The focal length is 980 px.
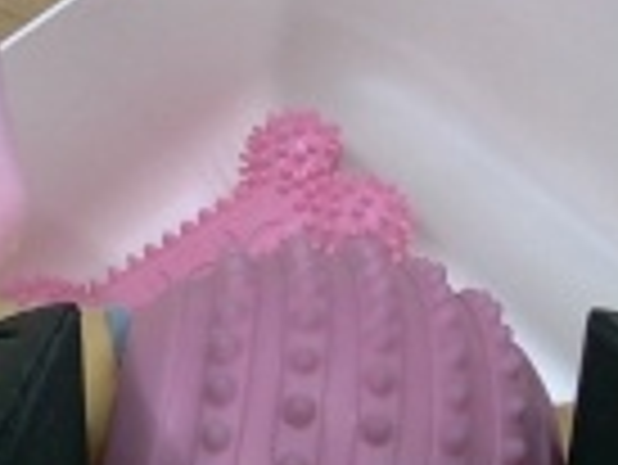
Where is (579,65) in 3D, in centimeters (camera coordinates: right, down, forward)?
(6.7, -4.1, 25.6)

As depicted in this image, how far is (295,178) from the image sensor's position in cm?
26.5

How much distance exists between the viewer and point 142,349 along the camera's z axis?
0.11 metres

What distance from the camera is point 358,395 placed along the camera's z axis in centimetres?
9.8

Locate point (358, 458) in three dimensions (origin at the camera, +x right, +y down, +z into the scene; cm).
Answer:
(0.5, 2.2, 9.5)

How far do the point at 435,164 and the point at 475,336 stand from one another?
184mm

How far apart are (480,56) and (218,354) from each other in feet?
0.64

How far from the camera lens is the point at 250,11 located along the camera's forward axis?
0.893 ft

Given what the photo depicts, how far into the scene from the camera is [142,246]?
0.28 m

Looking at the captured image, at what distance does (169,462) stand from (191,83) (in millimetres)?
189

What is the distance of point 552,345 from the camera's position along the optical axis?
264 mm

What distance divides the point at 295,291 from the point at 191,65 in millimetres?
172

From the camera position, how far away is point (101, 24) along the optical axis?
0.24m

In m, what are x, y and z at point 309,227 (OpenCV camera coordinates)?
(0.000, -0.001, 0.257)

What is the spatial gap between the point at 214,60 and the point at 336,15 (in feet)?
0.13

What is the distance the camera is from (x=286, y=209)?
26.1 centimetres

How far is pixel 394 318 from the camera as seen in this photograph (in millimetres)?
105

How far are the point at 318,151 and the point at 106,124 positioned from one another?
0.06 metres
